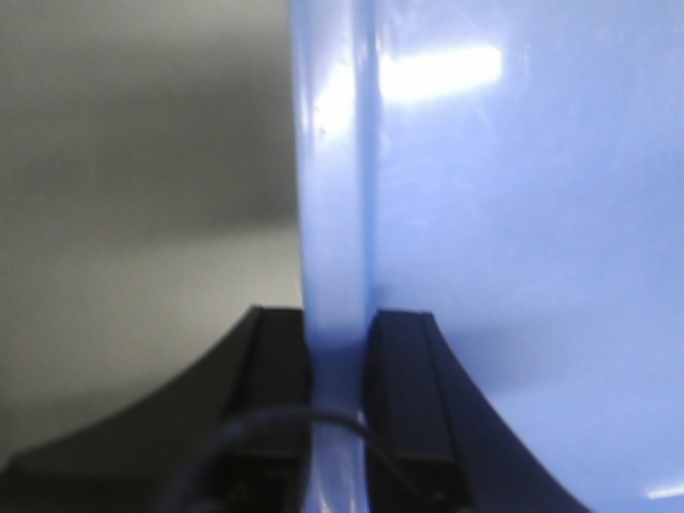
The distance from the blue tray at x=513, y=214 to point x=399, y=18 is 5.5 centimetres.
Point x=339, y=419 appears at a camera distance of 10.4 centimetres.
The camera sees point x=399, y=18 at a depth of 12.1 centimetres.
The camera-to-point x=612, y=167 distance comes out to 13.1 centimetres.
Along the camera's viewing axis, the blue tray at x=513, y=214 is 13.3 centimetres out.
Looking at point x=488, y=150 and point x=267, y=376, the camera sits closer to point x=267, y=376.
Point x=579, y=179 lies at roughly 13.0 centimetres from the camera.
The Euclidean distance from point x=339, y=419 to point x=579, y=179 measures 8.2 centimetres.
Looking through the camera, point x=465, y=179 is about 13.0 centimetres away.
